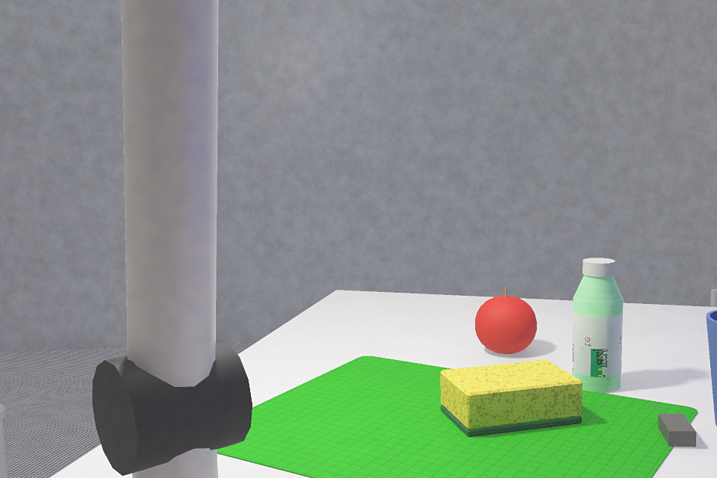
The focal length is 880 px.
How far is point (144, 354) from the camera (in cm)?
49.3
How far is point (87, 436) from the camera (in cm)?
309.8
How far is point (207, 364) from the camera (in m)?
0.507
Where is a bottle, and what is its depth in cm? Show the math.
Pixel: (597, 328)
Edge pixels: (596, 391), (599, 258)
Span in the image = √((599 - 596)² + (391 - 258)²) = 133 px
Real span ≈ 12.9 cm
Distance from the camera = focal length × real span / span in the image = 880 × 12.9 / 133 = 85.4 cm
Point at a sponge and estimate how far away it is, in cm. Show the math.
Pixel: (510, 397)
Edge pixels: (441, 404), (582, 390)
Span in the image = √((582 - 441)² + (404 - 390)²) = 142 px
Real span ≈ 12.3 cm
Distance from the camera = focal length × real span / span in the image = 880 × 12.3 / 142 = 76.2 cm
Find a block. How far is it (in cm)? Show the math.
Pixel: (677, 430)
Edge pixels: (659, 430), (694, 430)
Span in the image = 694 - 659 = 35 px
Real span ≈ 2.9 cm
Distance from the camera = focal length × real span / span in the image = 880 × 2.9 / 35 = 72.9 cm
